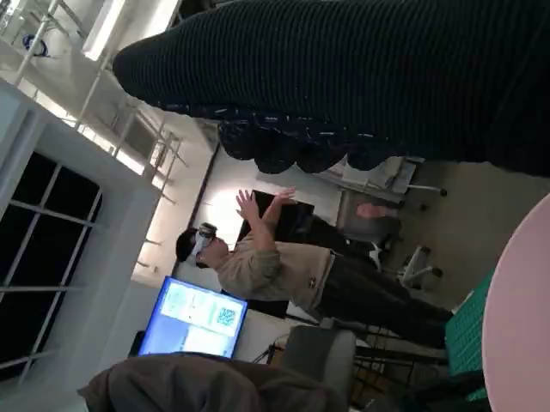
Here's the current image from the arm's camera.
1. Measure the straight-line distance from point x=222, y=81 to point x=138, y=76. (Unit: mm)
24 mm
2. Work out how far point x=297, y=43 is from the camera's viewpoint. (Unit: mm)
73 mm
3. Work out how far point x=468, y=78 is from the camera's viewpoint. (Unit: mm)
61 mm
4. Estimate the true distance between point x=297, y=43 and point x=294, y=92. (Unit: mm)
10 mm
5. What depth does the camera see point x=285, y=25 at (mm)?
74 mm
6. Give an estimate of the distance between point x=369, y=70 and point x=285, y=25. (Unit: mm)
21 mm
7. 200 mm — is point x=369, y=70 closer than that to the camera? Write 1 for yes and 0 for no.
1
